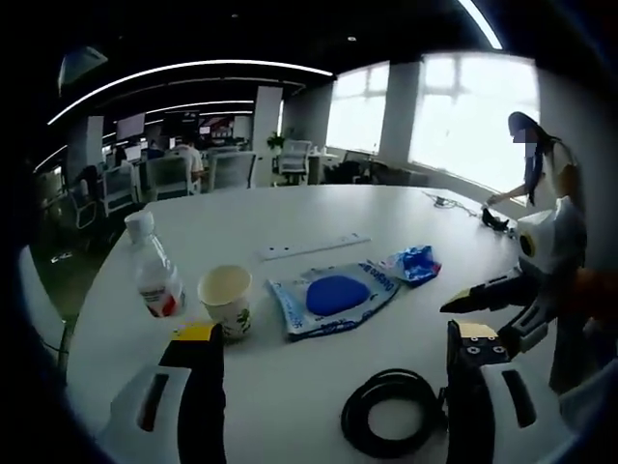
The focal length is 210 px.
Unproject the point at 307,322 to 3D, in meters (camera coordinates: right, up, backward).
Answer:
(-0.030, -0.117, -0.267)

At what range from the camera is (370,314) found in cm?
29.8

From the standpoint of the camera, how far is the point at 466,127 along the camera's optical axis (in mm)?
1737

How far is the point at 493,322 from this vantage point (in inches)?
10.90

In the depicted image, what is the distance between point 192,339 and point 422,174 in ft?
8.681

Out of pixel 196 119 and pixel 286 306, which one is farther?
pixel 196 119

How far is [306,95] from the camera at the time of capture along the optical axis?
14.981 ft

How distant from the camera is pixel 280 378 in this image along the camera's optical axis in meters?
0.192

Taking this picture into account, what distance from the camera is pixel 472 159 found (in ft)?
5.879

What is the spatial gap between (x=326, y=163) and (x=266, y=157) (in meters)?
0.966

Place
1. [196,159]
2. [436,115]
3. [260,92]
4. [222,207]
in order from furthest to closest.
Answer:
[260,92] > [436,115] > [196,159] > [222,207]

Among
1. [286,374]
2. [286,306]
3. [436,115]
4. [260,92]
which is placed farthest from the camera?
[260,92]

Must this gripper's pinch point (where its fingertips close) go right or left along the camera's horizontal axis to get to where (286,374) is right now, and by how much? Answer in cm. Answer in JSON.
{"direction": "left", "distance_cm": 4.8}

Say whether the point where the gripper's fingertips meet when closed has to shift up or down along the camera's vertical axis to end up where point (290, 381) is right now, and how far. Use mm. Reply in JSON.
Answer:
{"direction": "down", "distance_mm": 114}

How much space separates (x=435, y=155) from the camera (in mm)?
2220

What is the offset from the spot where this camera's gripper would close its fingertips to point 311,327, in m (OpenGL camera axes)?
(-0.021, -0.070, -0.134)

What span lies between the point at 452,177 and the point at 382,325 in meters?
2.397

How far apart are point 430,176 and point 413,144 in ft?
1.783

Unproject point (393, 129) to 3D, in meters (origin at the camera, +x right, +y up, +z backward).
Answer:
(0.984, 1.668, -2.700)

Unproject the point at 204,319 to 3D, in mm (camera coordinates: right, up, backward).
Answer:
(-184, -120, -243)

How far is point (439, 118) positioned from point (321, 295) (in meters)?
2.759

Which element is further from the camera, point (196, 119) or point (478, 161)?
point (196, 119)

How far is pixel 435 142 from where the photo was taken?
2158mm

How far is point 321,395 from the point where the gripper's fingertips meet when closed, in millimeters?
136

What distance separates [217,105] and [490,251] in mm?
6715

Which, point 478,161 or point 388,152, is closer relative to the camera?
point 478,161

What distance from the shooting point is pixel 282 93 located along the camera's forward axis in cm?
463.4
